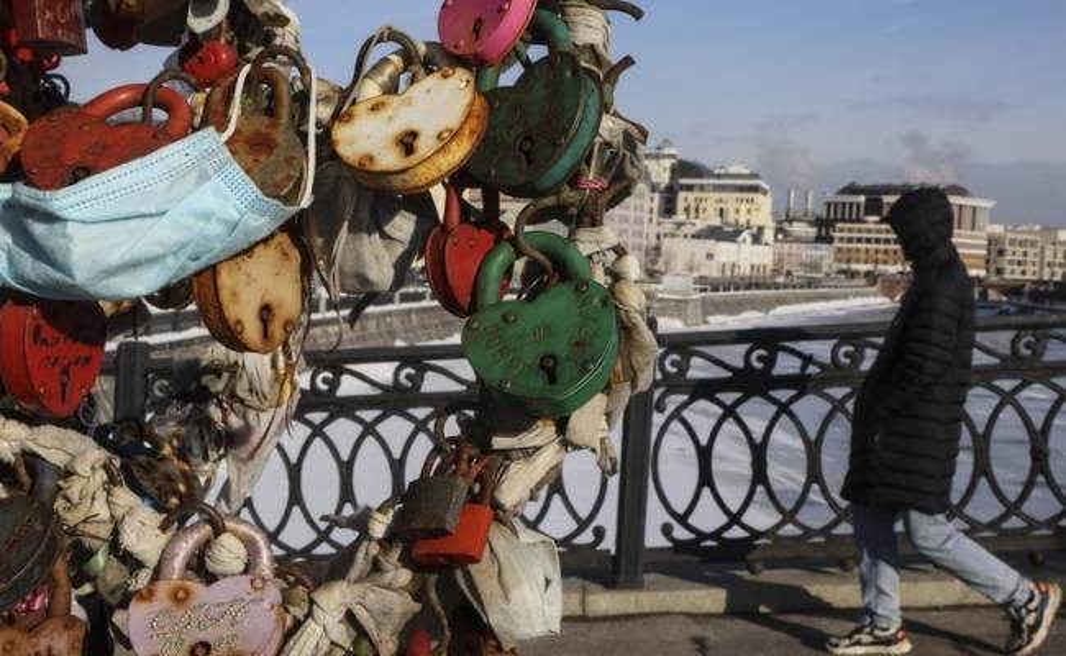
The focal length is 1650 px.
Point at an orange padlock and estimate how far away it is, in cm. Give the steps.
Location: (466, 527)
Opposite edges: (441, 564), (494, 458)
Size in the image = sqrt((494 - 441)^2 + (564 - 458)^2) = 119 px
Physical size ≈ 7.4 cm
Depth = focal length * physical size / size in the image = 1650 * 7.4 / 119 = 102.6 cm
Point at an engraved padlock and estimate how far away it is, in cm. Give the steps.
Location: (409, 122)
Opposite edges: (348, 164), (473, 76)
Size in the image = sqrt((473 - 348)^2 + (164 - 76)^2) = 153 px
Physical size ≈ 9.2 cm
Depth = focal length * physical size / size in the image = 1650 * 9.2 / 153 = 99.2 cm
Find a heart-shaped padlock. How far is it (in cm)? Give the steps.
Location: (538, 118)
Opposite edges: (510, 194), (568, 30)
Size in the image = sqrt((568 - 510)^2 + (194 - 30)^2) = 174 px
Physical size ≈ 10.5 cm
Depth = focal length * physical size / size in the image = 1650 * 10.5 / 174 = 99.6 cm
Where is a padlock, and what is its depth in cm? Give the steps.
Location: (543, 332)
Opposite edges: (532, 233), (553, 417)
Size in the image = sqrt((553 - 532)^2 + (417 - 233)^2) = 185 px
Physical size ≈ 11.1 cm
Depth = focal length * physical size / size in the image = 1650 * 11.1 / 185 = 99.0 cm
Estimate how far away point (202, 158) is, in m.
0.934
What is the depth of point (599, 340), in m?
0.979
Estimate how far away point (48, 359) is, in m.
1.047
